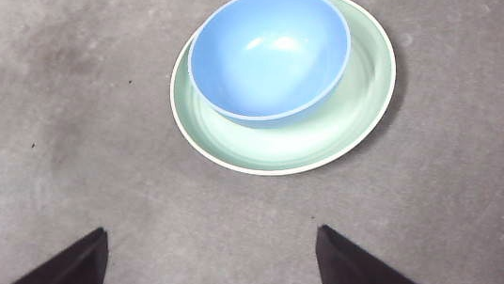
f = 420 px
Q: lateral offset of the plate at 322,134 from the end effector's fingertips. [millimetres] My estimate is 97 millimetres to the right.
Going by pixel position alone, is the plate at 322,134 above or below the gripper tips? The plate at 322,134 appears above the gripper tips in the 2D image.
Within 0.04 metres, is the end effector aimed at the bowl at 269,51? No.
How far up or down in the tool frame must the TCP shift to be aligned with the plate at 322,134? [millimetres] Shift 59 millimetres down.
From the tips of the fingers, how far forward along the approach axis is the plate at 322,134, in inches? The plate at 322,134 is 9.6 inches ahead.
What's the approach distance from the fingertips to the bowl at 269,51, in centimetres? Estimated 32.9 centimetres.
